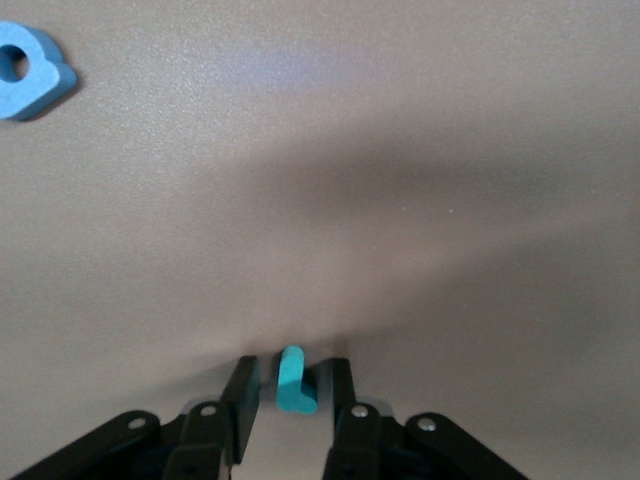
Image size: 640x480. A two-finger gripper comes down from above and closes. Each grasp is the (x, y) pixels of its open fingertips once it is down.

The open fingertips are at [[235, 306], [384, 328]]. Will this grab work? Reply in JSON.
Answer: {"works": false, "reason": "misses"}

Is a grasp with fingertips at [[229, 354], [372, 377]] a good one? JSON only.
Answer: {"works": true}

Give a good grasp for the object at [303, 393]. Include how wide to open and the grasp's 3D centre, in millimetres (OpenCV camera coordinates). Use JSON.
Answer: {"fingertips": [[251, 370], [345, 380]], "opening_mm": 38, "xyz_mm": [-10, 54, 154]}

